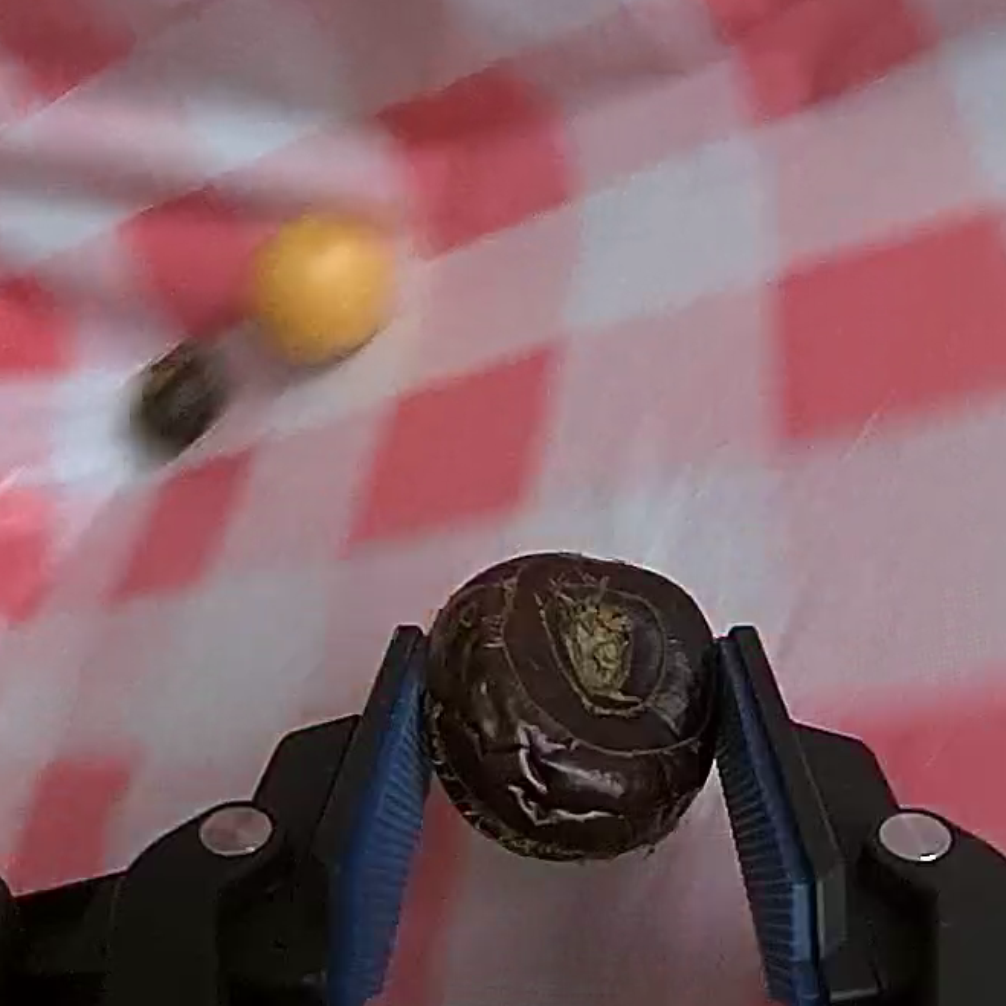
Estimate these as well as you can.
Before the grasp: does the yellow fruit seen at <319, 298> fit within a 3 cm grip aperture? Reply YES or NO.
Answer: NO.
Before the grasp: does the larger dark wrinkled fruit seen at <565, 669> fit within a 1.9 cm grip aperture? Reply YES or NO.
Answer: NO.
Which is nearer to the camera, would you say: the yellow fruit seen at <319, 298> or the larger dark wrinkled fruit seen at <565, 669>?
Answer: larger dark wrinkled fruit
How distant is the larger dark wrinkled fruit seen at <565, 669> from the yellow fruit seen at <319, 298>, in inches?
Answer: 7.6
